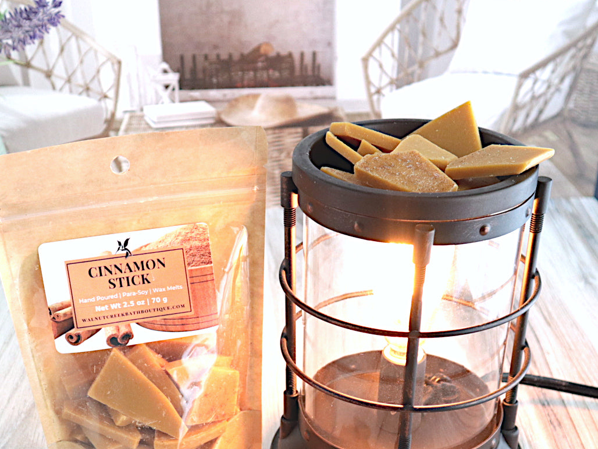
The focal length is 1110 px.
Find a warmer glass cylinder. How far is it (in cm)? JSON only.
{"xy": [384, 357], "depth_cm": 53.4}
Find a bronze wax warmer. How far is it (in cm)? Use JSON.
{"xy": [404, 350], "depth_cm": 52.9}
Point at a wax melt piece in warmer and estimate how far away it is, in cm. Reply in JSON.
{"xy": [498, 161], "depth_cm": 45.7}
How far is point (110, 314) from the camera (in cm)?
50.2
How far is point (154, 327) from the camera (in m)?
0.510
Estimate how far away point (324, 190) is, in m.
0.462
